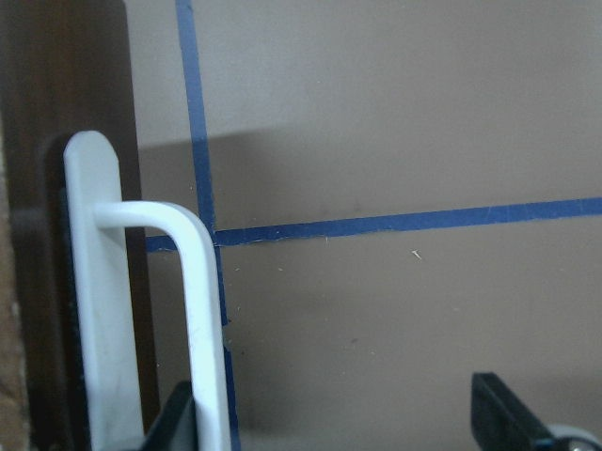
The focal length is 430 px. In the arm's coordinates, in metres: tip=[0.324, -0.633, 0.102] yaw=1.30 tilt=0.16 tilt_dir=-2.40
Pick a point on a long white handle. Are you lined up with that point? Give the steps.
Long white handle: at (99, 216)
Where the gripper would land: (346, 321)
Error right in the image ≈ -0.067 m
Error up in the image ≈ 0.063 m
Image right, in the arm's axes = (cos(yaw), sin(yaw)) = (cos(1.30), sin(1.30)) = (0.267, 0.964)
Image up, in the arm's axes = (-sin(yaw), cos(yaw)) = (-0.964, 0.267)
Move = error right × image right + error up × image up = -0.067 × (0.267, 0.964) + 0.063 × (-0.964, 0.267) = (-0.079, -0.048) m
Target = tip + move = (0.324, -0.633) + (-0.079, -0.048) = (0.245, -0.681) m
Distance to move = √((-0.079)² + (-0.048)²) = 0.092 m
Lined up (within 0.02 m)? 0.092 ≥ 0.02, so no
